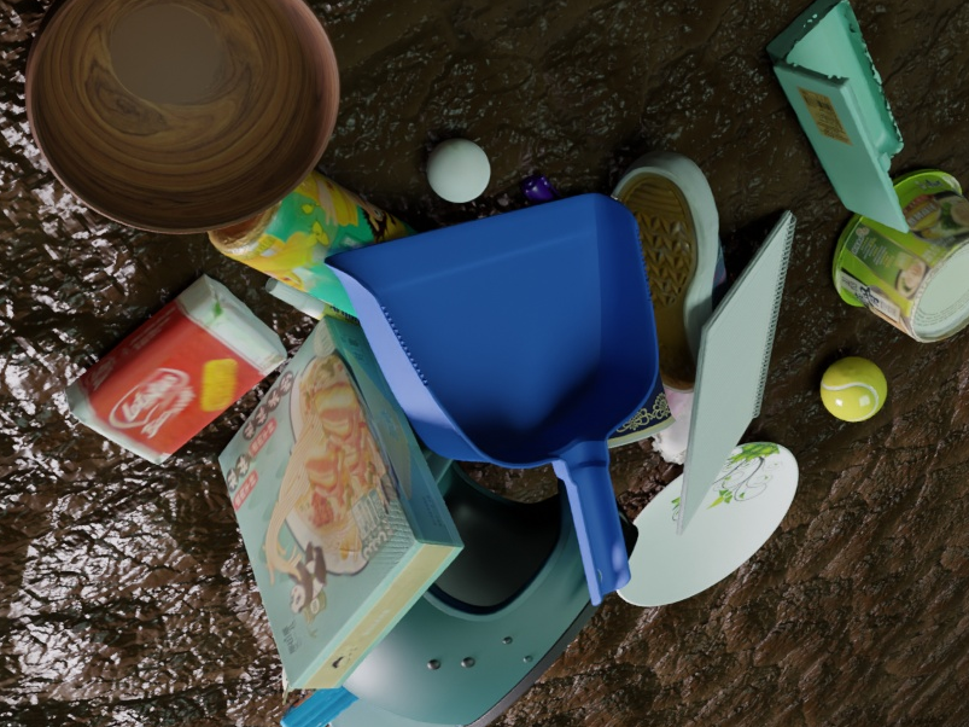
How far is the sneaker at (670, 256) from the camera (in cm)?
86.0
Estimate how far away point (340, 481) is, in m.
0.688
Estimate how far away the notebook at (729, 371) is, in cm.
95.6
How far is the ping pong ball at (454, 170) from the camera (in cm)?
70.5
